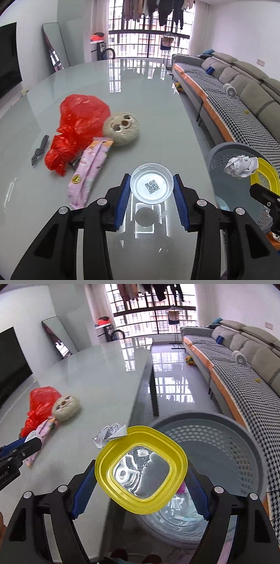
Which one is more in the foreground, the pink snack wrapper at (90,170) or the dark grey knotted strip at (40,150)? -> the pink snack wrapper
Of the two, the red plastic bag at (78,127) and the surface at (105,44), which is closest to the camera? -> the red plastic bag at (78,127)
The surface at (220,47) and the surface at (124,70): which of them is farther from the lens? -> the surface at (220,47)
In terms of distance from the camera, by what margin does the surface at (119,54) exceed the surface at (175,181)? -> 312.3 centimeters
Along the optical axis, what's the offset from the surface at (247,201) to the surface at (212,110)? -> 76.9 centimeters
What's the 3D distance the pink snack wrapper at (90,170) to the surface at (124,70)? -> 61.4 centimeters
